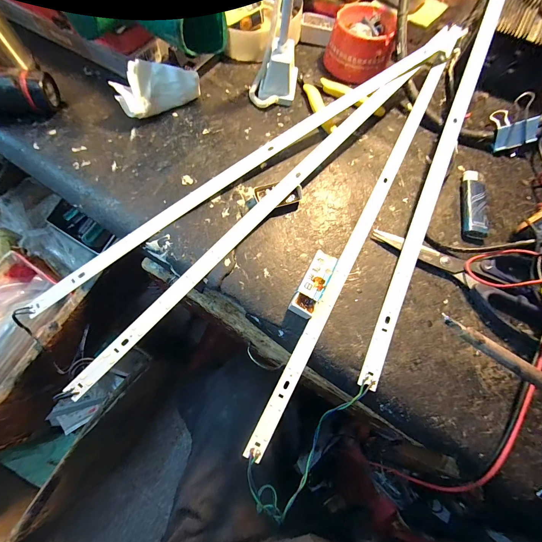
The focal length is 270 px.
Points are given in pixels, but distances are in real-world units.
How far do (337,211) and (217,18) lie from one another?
0.752 ft

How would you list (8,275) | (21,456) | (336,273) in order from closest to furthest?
(336,273), (8,275), (21,456)

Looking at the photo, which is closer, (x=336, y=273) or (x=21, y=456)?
(x=336, y=273)

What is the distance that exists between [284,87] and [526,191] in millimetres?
307

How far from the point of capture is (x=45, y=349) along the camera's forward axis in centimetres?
31.0

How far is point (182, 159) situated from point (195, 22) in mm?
128

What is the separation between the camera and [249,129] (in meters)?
0.326

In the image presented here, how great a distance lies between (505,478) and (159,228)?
370 mm

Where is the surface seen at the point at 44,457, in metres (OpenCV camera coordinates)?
(-0.636, 0.524, 0.698)

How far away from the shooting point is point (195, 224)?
272 millimetres

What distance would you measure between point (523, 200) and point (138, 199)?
0.429 metres

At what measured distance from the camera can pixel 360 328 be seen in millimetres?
246

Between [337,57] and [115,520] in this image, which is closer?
[337,57]

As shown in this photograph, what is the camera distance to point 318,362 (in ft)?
0.789

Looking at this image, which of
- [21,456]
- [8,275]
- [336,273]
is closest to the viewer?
[336,273]

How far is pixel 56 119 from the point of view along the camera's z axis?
12.59 inches

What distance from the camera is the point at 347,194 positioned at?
30.0 centimetres

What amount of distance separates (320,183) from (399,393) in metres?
0.222

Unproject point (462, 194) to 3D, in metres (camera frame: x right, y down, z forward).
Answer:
(0.210, -0.083, 0.307)

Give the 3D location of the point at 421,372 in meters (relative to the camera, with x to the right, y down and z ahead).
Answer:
(0.130, 0.089, 0.233)

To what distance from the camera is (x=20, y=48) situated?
1.080ft

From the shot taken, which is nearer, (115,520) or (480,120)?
(480,120)

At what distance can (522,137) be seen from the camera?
1.086 ft
